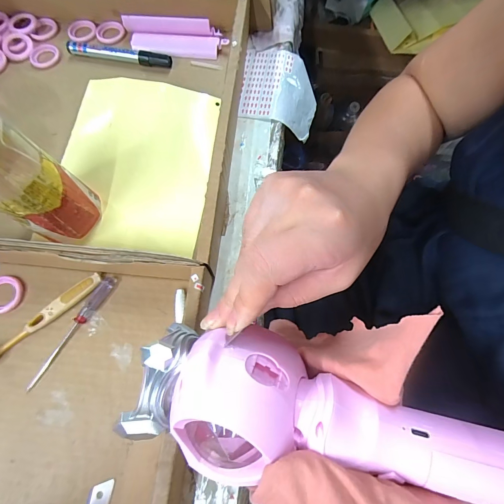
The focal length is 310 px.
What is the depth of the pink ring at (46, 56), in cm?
40.5
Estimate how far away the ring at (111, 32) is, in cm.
42.1
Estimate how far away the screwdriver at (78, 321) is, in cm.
30.0
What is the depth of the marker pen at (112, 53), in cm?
39.9
